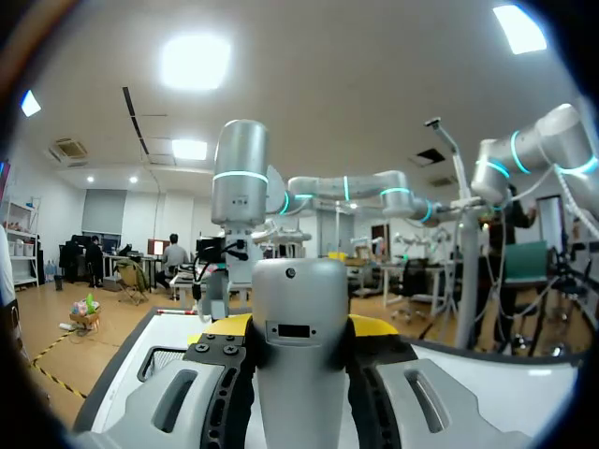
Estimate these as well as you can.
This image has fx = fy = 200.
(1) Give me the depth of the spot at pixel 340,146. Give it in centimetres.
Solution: About 284.8 cm.
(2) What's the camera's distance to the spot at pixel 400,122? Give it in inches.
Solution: About 80.5 in.
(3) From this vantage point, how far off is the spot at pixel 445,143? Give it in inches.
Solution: About 30.4 in.
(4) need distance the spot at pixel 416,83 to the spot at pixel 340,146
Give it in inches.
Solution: About 64.3 in.
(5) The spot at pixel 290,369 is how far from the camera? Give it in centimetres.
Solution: About 7.5 cm.
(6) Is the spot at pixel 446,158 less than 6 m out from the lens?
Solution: Yes.
